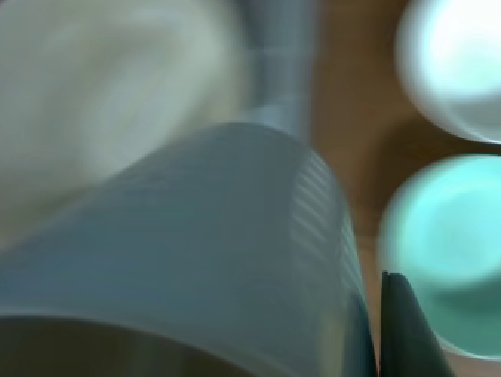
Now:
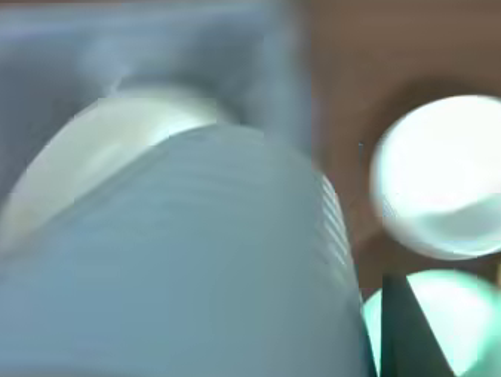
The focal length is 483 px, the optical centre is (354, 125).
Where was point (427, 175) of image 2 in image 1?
[465, 50]
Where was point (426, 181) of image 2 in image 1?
[463, 57]
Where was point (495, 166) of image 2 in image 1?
out of view
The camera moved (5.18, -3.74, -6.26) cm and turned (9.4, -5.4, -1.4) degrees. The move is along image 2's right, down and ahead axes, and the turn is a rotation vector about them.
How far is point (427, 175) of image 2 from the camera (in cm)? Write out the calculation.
Match in image 1: (465, 50)
Lens distortion: small
With the camera's turn undone = (465, 50) rotated by (-9.4, 5.4, 1.4) degrees = (513, 132)
Shift in x = 513 - 427 = 86 px
Pixels from centre = 513 - 354 = 159 px
Depth = (focal length × move right - pixels from centre × move ahead) / shift = (483 × 5.18 - 159 × (-6.26)) / 86 = (2501.94 - (-995.34)) / 86 = 3497.28 / 86 = 40.7 cm
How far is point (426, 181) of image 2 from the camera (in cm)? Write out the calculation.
Match in image 1: (463, 57)
Lens distortion: small
With the camera's turn undone = (463, 57) rotated by (-9.4, 5.4, 1.4) degrees = (512, 139)
Shift in x = 512 - 426 = 86 px
Pixels from centre = 512 - 354 = 158 px
Depth = (focal length × move right - pixels from centre × move ahead) / shift = (483 × 5.18 - 158 × (-6.26)) / 86 = (2501.94 - (-989.08)) / 86 = 3491.02 / 86 = 40.6 cm
